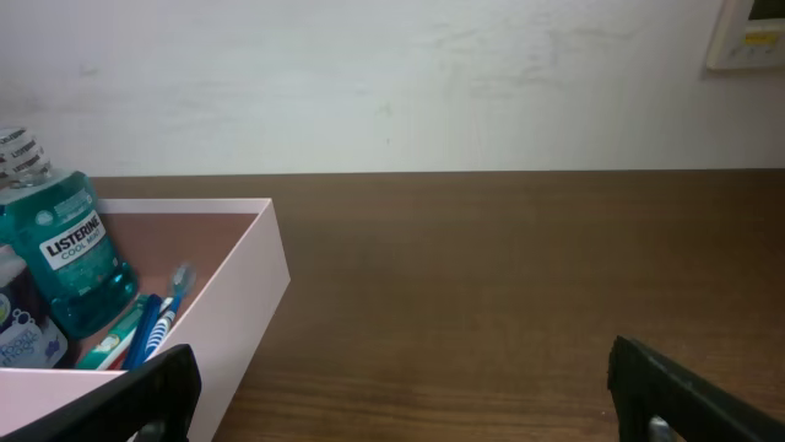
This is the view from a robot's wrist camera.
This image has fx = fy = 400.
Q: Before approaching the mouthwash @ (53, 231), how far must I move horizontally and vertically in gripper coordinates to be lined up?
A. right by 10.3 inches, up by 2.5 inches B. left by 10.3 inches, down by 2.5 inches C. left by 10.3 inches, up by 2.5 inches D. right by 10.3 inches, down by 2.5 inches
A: B
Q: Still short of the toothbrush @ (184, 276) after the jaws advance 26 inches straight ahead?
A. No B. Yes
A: A
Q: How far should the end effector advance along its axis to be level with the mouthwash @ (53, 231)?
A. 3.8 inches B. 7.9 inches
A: B
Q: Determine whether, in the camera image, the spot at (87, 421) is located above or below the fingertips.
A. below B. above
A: A
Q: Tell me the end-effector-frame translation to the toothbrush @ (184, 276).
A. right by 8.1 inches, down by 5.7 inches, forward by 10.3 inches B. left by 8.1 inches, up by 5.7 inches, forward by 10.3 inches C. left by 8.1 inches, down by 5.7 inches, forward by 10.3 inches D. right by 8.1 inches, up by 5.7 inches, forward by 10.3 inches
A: C
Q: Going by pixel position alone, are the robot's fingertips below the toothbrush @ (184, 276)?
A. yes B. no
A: A
